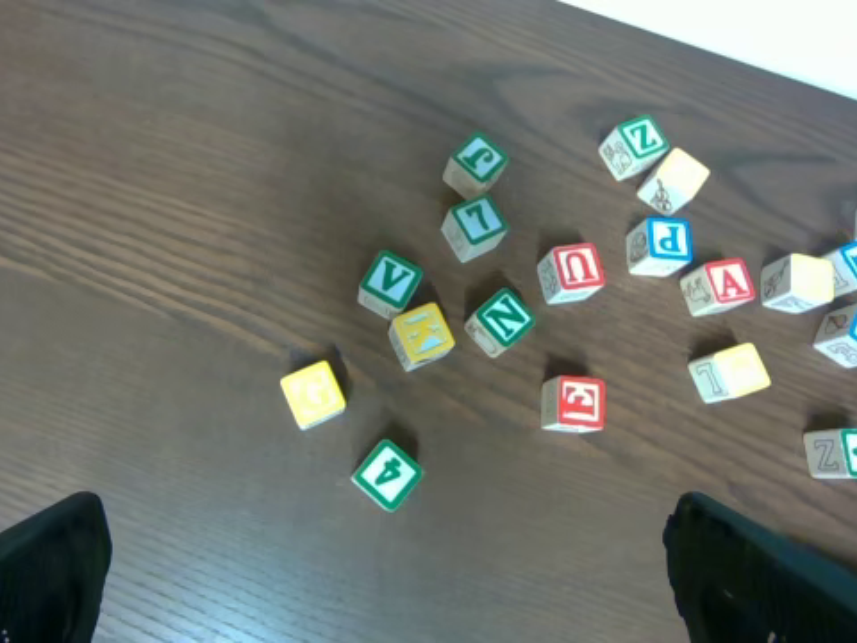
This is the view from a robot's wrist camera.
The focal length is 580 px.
From the image, the width of the yellow block at <316, 402> is estimated at 31 millimeters.
